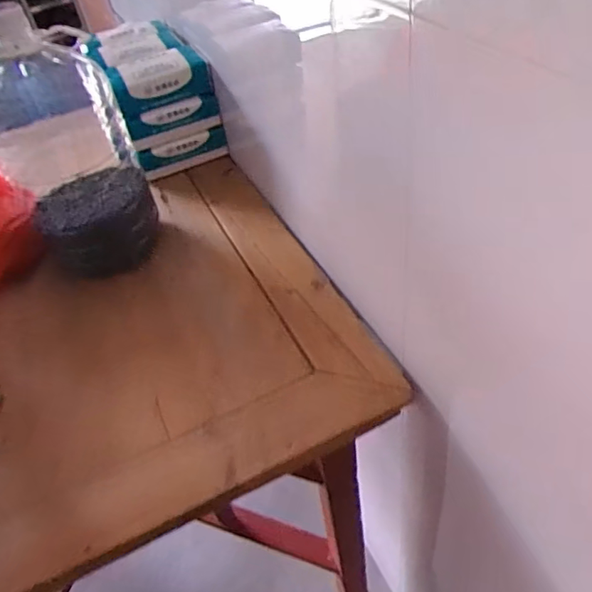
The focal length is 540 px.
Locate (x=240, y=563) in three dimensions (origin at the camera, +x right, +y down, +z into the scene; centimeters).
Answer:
(-13.0, 62.3, 125.4)

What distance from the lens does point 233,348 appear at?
0.65 metres

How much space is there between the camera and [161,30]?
0.97 meters

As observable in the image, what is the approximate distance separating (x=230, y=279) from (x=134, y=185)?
0.703 feet

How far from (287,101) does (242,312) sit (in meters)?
0.42

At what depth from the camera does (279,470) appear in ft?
1.82

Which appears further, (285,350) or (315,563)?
(315,563)

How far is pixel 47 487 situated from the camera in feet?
1.95

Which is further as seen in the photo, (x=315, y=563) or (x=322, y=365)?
(x=315, y=563)

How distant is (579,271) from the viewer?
72.1 cm

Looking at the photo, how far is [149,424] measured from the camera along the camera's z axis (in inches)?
23.23

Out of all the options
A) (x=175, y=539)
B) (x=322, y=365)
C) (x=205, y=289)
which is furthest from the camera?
(x=175, y=539)

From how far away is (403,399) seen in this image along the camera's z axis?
1.847 feet

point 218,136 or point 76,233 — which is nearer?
point 76,233

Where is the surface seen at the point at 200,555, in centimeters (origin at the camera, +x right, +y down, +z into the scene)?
(-22.0, 59.7, 124.1)

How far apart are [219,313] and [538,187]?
1.758 ft

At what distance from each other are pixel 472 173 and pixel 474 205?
99 mm

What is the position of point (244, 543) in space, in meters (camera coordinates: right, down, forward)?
(-0.121, 0.580, 1.261)

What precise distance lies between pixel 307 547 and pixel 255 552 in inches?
4.88

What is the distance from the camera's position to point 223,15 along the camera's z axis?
3.391 ft

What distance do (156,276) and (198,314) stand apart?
11.3cm

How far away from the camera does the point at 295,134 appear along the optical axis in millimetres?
930

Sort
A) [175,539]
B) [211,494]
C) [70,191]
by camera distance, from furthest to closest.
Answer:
[175,539] > [70,191] > [211,494]
